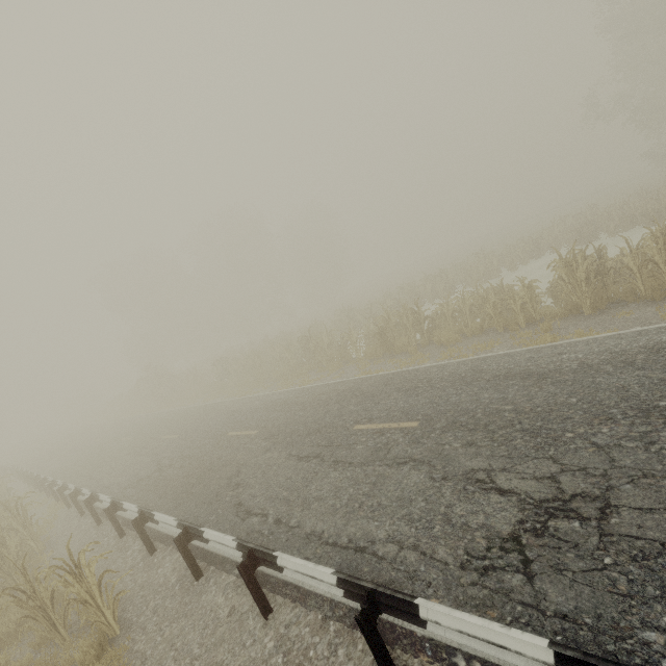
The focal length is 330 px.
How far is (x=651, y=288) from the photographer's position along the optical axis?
30.8 feet

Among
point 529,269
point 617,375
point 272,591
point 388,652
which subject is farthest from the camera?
point 529,269

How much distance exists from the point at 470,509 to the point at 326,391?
7907 millimetres

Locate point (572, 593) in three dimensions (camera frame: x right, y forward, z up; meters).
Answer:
(2.28, 3.17, -2.48)

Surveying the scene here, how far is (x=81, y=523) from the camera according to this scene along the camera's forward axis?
1039 centimetres

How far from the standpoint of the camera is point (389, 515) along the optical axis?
5.05 m

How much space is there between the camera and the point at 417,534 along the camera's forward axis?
4.53 m

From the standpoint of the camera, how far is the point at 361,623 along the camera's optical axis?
304 centimetres

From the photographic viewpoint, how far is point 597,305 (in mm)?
9367

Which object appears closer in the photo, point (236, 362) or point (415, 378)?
point (415, 378)

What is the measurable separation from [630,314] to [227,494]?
1096 cm

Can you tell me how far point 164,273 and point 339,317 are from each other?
32580 mm

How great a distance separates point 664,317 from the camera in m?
7.52

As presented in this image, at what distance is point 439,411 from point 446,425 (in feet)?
2.12

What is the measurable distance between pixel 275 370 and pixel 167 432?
6.02m

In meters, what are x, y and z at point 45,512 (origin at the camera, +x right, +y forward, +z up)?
(-11.33, 13.12, -7.07)

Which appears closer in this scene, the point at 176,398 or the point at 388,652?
the point at 388,652

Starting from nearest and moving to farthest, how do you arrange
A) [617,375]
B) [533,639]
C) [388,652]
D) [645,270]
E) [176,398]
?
[533,639] → [388,652] → [617,375] → [645,270] → [176,398]

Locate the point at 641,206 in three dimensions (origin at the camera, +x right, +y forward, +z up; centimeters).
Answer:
(1601, 1728, 656)

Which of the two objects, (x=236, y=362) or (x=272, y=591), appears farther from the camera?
(x=236, y=362)

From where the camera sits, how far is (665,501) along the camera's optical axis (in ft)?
11.7
